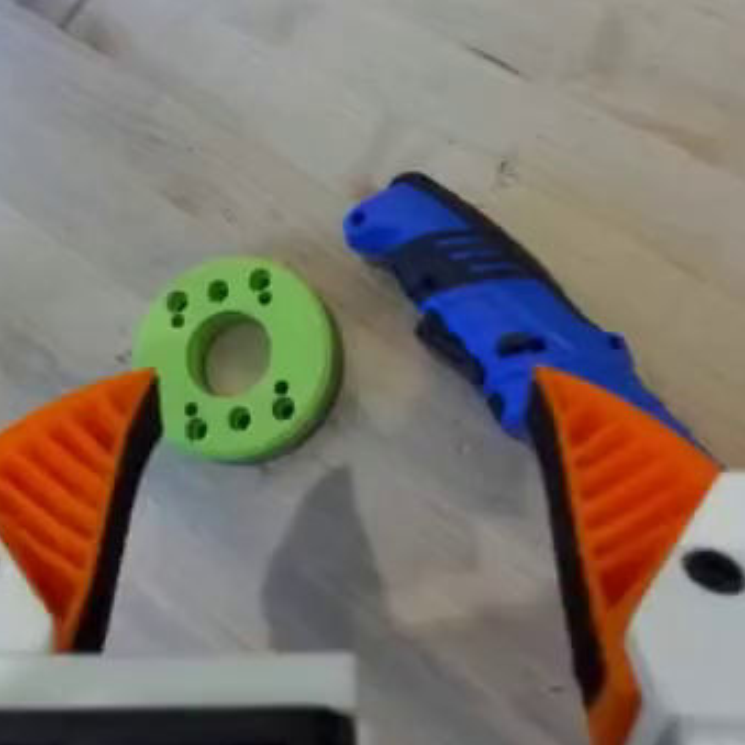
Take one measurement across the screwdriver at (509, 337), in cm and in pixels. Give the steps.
True size ≈ 4.6 cm
Opposite edges: (466, 377), (562, 290)
Size in the image = √((562 - 466)² + (377 - 290)²) = 130 px
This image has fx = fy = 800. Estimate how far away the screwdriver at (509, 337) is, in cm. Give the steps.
Distance from the camera = focal length × true size / size in the image = 800 × 4.6 / 130 = 28.3 cm
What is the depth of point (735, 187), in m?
0.320
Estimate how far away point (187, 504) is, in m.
0.341
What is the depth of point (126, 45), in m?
0.401
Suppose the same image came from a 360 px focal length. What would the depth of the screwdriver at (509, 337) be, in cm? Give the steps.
Distance from the camera = focal length × true size / size in the image = 360 × 4.6 / 130 = 12.7 cm
